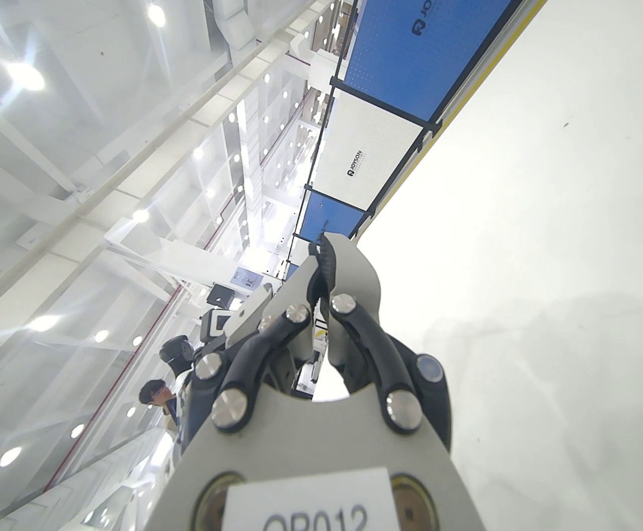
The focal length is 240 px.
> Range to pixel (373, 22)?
1720 millimetres.
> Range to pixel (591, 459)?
98 millimetres.
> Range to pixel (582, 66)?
182 millimetres.
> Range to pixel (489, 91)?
310 millimetres.
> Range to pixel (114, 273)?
6313 millimetres.
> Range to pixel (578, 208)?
145 millimetres.
